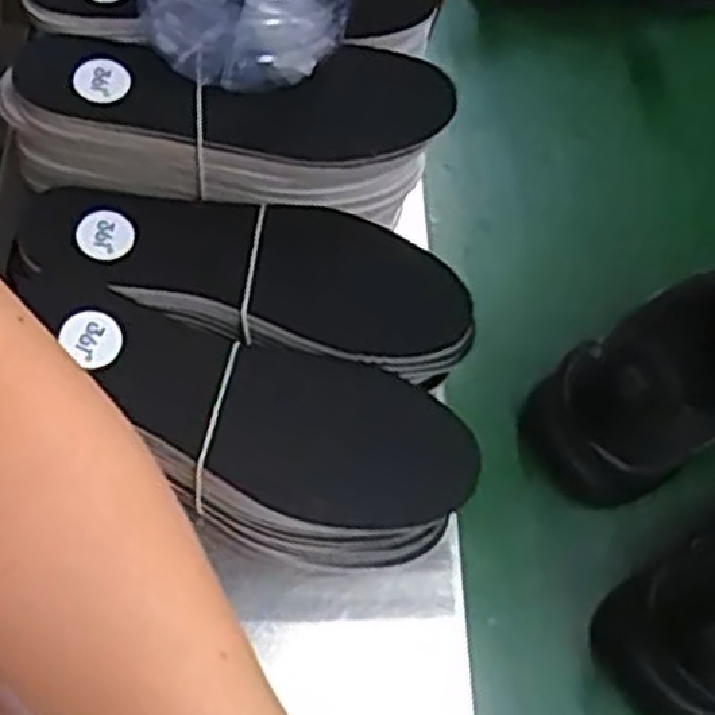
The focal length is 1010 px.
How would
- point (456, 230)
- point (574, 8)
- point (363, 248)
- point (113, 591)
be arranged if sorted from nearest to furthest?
1. point (113, 591)
2. point (363, 248)
3. point (456, 230)
4. point (574, 8)

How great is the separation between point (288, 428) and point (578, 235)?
0.236 meters

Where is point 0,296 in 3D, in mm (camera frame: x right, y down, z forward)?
(-104, -17, 283)

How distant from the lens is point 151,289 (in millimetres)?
452

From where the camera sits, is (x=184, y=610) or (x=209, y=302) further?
(x=209, y=302)

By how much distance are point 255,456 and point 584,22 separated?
1.417 ft

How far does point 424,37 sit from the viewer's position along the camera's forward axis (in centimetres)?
52.0

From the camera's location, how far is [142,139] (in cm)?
45.3

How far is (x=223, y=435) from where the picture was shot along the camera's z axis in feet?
1.405

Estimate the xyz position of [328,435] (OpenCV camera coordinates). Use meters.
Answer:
(-0.013, 0.032, 0.435)

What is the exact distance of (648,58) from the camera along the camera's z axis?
690 mm

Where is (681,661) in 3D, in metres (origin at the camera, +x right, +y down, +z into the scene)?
(0.134, 0.126, 0.472)

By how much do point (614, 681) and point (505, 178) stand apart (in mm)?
280

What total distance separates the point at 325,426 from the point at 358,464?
0.070ft

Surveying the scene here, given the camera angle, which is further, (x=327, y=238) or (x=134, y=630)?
(x=327, y=238)

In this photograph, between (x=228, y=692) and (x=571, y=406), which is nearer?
(x=228, y=692)

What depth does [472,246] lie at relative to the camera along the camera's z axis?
1.938 feet

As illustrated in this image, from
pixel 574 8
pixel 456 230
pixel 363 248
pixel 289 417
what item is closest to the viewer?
pixel 289 417

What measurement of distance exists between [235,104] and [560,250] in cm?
21.3

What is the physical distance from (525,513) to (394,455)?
12.0cm

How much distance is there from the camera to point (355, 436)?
0.436 meters

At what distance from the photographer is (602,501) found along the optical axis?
0.525 meters

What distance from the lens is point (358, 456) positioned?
0.431 meters
